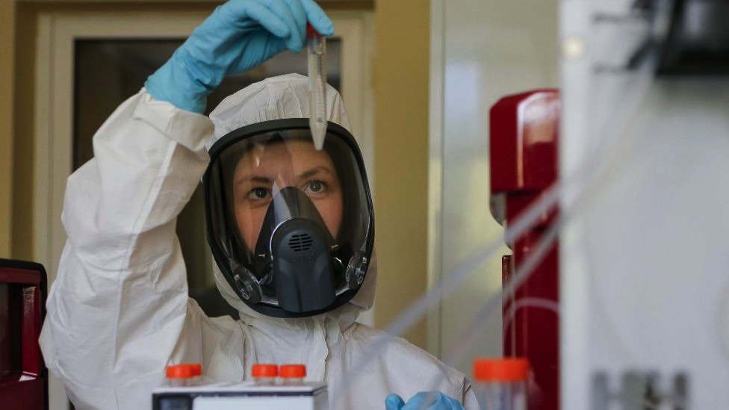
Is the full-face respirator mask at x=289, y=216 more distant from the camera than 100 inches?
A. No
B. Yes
A
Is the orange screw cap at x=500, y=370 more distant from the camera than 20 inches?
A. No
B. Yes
B
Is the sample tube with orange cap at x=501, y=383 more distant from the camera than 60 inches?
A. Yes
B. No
B
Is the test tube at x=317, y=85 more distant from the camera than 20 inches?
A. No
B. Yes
B
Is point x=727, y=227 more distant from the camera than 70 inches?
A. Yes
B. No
B
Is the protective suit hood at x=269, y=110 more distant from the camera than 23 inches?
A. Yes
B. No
A
